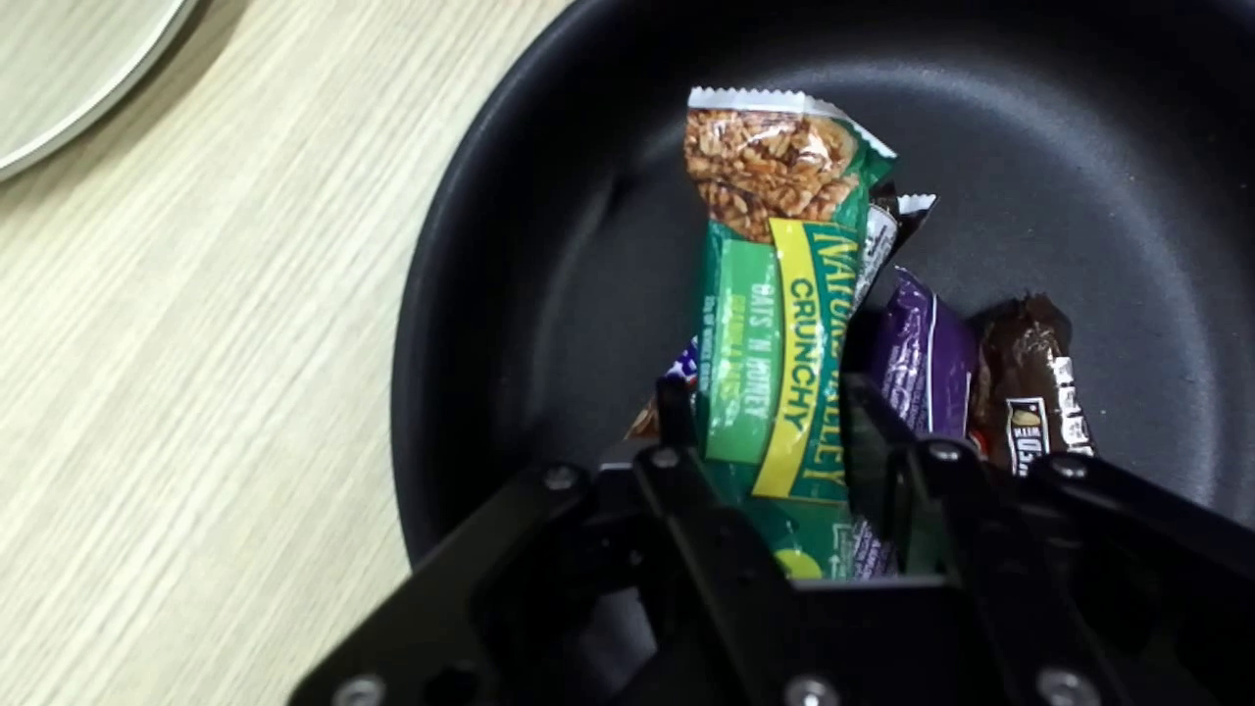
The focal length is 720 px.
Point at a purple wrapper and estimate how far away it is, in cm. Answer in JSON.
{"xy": [926, 341], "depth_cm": 20.2}
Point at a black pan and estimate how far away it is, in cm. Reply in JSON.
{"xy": [1061, 109], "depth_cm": 24.1}
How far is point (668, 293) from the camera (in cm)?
23.5
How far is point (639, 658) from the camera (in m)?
0.224
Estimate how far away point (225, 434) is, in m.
0.231
